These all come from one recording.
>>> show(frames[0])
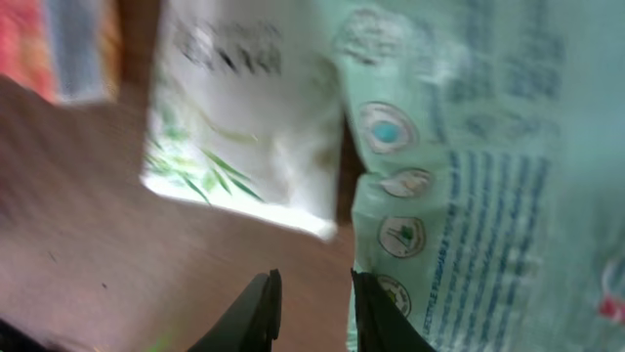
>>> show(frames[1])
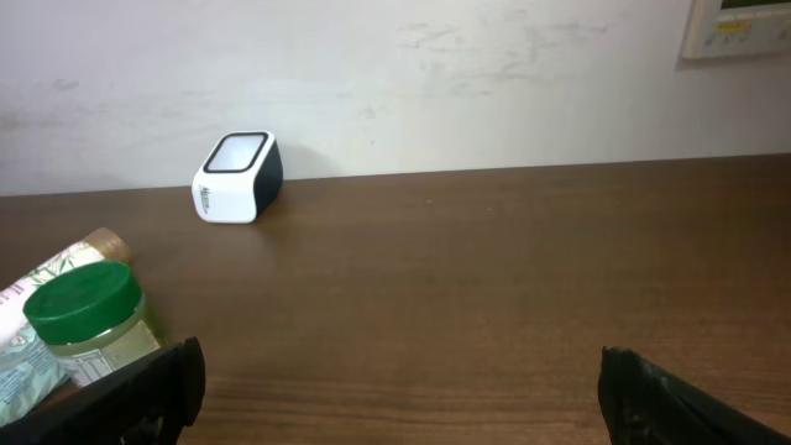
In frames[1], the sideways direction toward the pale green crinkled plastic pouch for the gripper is left.
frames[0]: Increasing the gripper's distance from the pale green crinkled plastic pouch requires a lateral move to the left.
